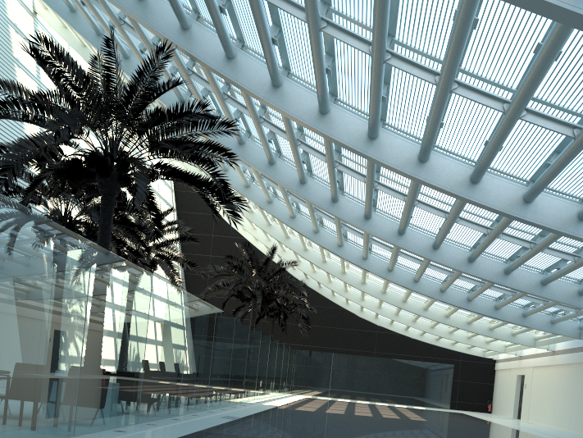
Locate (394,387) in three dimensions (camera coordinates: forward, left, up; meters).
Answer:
(40.41, -6.00, -9.62)

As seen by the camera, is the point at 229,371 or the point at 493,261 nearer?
the point at 493,261

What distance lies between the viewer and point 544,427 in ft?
90.6

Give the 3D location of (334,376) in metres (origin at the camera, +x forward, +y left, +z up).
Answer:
(40.87, -2.48, -9.08)

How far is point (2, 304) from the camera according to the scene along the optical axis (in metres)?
7.51

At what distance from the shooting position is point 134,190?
12.0 meters

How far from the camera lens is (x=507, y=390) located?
123 ft

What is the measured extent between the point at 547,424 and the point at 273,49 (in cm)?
2294

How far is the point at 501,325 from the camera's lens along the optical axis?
27368 millimetres

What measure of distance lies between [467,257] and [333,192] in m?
3.82

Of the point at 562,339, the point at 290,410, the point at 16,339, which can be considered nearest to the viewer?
the point at 16,339

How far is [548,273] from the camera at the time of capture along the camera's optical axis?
1808 cm

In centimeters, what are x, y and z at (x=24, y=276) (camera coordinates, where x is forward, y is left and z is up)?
(798, 293, -64)

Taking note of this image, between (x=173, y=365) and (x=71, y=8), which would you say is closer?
(x=173, y=365)

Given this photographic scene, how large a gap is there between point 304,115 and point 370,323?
102ft

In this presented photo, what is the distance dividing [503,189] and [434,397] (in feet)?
98.3

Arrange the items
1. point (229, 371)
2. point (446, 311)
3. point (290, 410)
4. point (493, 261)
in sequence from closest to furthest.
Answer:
1. point (493, 261)
2. point (229, 371)
3. point (290, 410)
4. point (446, 311)

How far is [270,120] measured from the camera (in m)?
17.1

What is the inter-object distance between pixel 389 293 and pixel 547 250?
50.3 ft

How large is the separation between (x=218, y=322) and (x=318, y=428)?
13.9 feet

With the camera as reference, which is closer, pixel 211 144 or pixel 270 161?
pixel 211 144

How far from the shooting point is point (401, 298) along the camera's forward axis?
99.3 ft

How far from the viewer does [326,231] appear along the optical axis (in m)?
25.0
